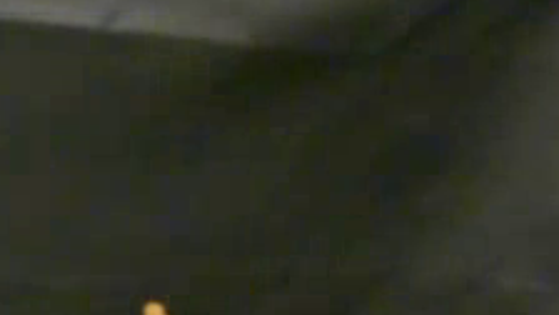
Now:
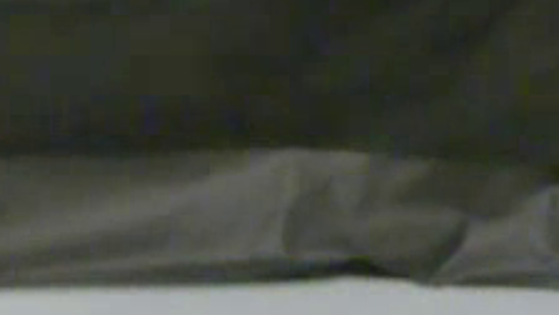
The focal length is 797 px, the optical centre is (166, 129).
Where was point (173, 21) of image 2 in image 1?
[37, 296]
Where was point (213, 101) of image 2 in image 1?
out of view
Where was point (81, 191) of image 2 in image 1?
out of view
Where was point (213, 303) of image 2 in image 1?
out of view
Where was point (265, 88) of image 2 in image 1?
out of view
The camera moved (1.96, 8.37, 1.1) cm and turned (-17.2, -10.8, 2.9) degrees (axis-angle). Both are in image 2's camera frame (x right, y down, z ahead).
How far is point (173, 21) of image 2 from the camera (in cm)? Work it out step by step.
Match in image 1: (37, 296)
Lens distortion: too large to triangulate
Estimated depth ≈ 87.3 cm
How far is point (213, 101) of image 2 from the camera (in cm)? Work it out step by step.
Match in image 1: out of view, so can't triangulate
Estimated depth ≈ 96.2 cm
